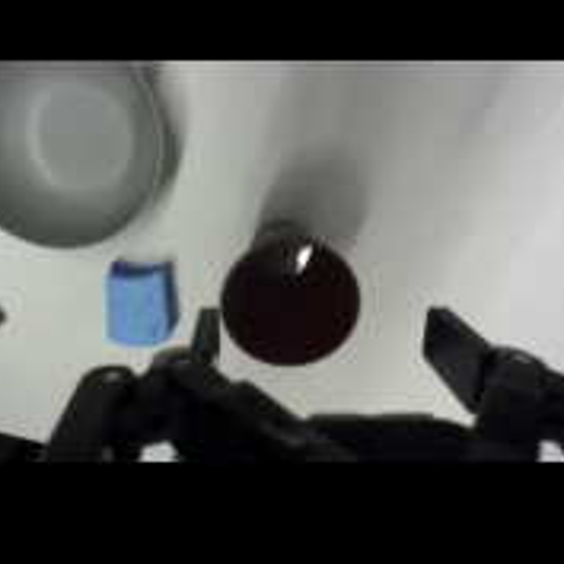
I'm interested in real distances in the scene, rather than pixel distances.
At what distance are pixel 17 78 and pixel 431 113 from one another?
35.5 centimetres

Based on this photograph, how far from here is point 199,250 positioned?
0.38 m

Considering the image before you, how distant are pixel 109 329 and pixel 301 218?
213mm

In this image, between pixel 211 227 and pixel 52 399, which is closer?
pixel 211 227

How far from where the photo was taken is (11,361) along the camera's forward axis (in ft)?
1.38

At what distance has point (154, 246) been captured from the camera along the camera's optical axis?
0.38m

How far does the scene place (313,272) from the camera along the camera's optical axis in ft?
1.18

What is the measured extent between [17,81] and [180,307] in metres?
0.25

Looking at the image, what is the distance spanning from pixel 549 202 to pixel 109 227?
15.83 inches

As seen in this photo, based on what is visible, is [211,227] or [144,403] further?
[211,227]

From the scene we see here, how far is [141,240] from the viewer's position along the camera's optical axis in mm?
373

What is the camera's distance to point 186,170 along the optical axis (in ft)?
1.15

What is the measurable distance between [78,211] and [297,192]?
207 millimetres

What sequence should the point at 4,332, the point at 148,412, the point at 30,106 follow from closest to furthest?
the point at 148,412 → the point at 30,106 → the point at 4,332

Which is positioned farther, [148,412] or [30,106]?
[30,106]

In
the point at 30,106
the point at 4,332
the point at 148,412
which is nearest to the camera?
the point at 148,412

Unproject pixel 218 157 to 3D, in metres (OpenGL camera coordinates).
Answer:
(-0.059, 0.115, -0.348)

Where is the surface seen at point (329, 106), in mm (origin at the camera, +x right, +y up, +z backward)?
(42, 155, -336)

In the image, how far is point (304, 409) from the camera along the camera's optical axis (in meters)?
0.45

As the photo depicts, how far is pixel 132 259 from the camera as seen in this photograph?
38.0cm

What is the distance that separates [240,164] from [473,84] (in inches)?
8.31

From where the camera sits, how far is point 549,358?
1.426ft

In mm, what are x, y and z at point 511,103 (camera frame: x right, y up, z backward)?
(198, 155, -341)
